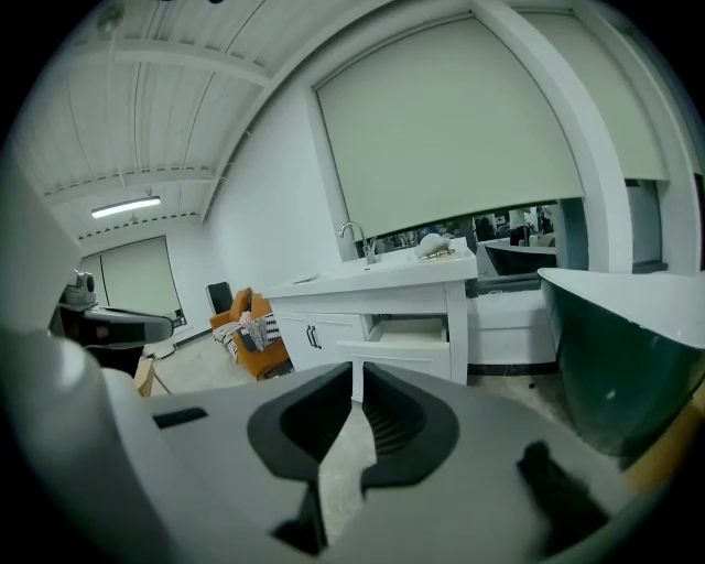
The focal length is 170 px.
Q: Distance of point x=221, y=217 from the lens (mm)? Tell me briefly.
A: The distance between the lens and point x=221, y=217 is 2465 millimetres.
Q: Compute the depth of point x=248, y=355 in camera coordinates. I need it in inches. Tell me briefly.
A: Seen from the camera, point x=248, y=355 lies at a depth of 42.6 inches.
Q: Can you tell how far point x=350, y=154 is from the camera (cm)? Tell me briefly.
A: Point x=350, y=154 has a depth from the camera of 111.0 centimetres.
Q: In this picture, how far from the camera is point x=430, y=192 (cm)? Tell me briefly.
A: Measured from the camera, point x=430, y=192 is 90.9 centimetres away.
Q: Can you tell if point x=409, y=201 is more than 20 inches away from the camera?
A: yes
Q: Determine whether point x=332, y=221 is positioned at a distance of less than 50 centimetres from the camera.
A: no
